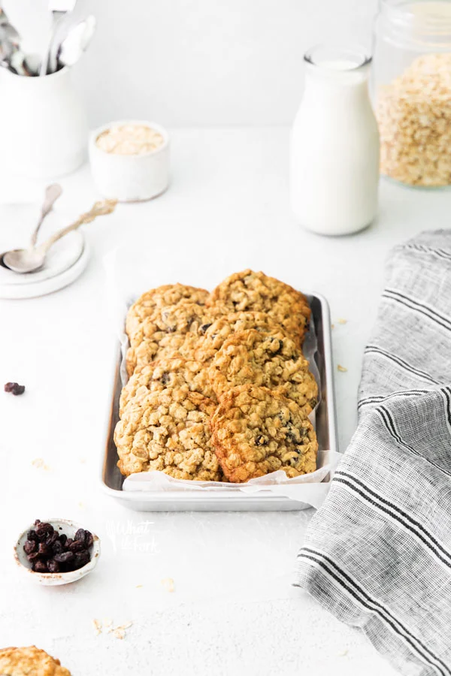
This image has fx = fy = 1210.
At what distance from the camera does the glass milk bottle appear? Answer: Roughly 1.118 m.
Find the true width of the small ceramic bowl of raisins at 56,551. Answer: Roughly 0.059 m.
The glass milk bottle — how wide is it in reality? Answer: Roughly 0.080 m.
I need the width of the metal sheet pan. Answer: Roughly 0.158 m.
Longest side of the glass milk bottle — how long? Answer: Roughly 0.173 m.
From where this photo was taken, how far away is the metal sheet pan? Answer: Roughly 0.846 m.
